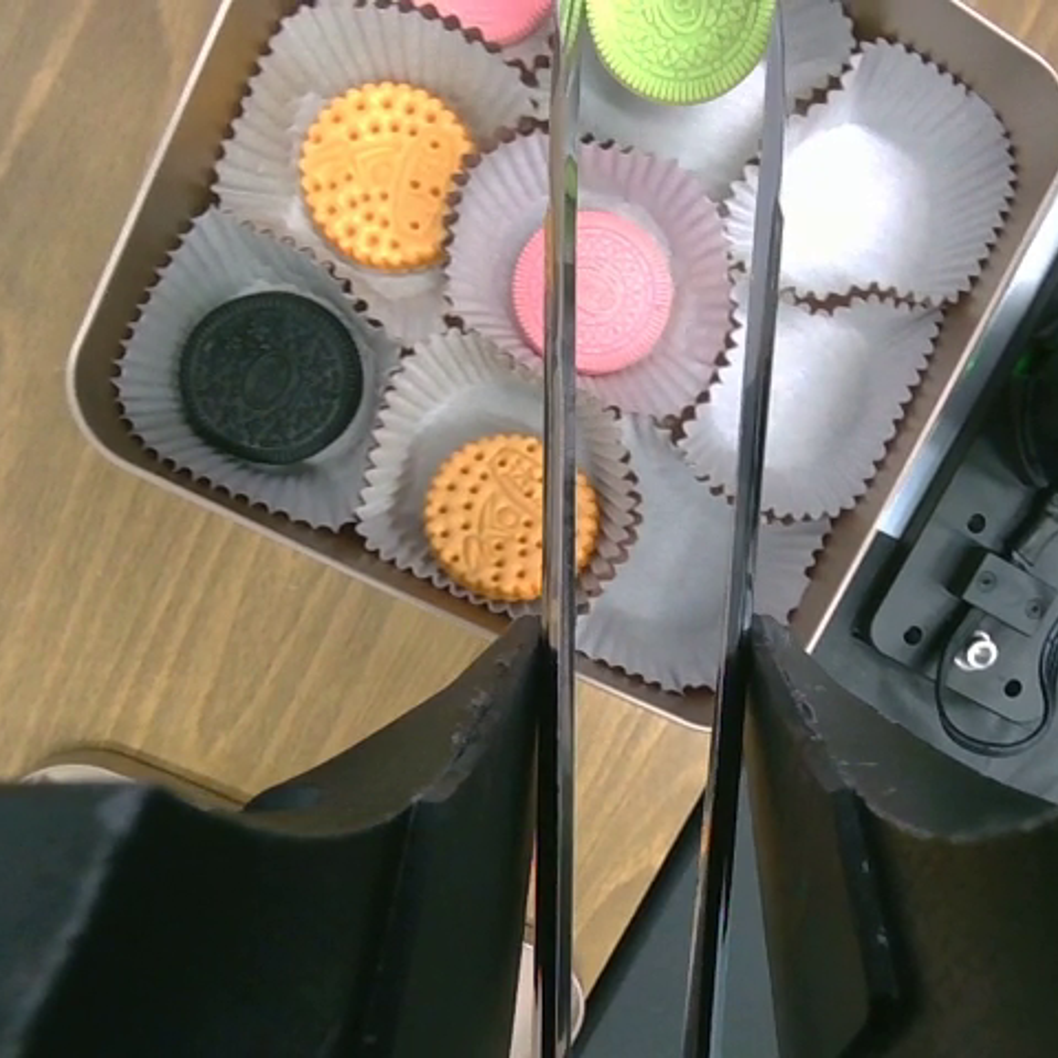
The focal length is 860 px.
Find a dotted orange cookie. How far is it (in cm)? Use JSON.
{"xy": [386, 144], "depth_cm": 22.7}
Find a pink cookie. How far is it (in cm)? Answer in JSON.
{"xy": [627, 276], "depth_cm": 24.2}
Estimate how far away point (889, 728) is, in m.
0.095
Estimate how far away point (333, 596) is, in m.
0.257
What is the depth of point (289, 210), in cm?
23.2
